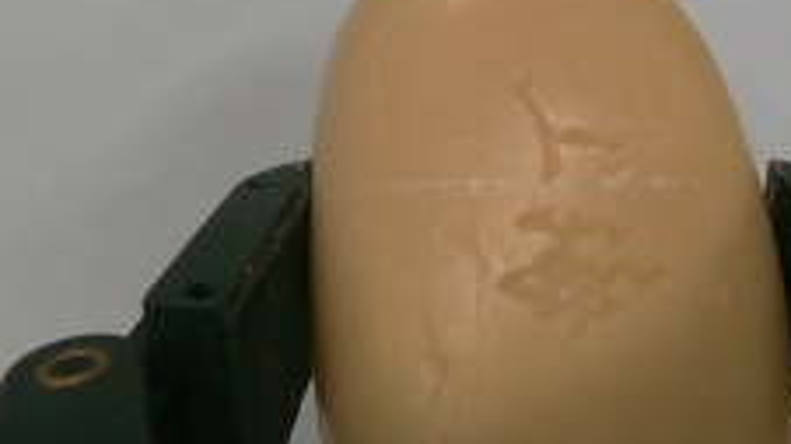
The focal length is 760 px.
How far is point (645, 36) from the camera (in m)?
0.09
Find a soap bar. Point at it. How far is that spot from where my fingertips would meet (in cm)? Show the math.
Where the fingertips would meet: pixel (527, 222), depth ≈ 11.4 cm
Soap bar: pixel (551, 337), depth ≈ 7.5 cm
Ahead = object depth - fingertip depth = 7.5 - 11.4 = -3.9 cm
Right of the fingertips ≈ -0.1 cm
Down from the fingertips ≈ 0.9 cm
Total distance = sqrt(ahead^2 + right^2 + down^2) = sqrt((-3.9)^2 + (-0.1)^2 + 0.9^2) = 4.0 cm
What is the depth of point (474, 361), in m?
0.07
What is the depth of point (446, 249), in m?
0.08
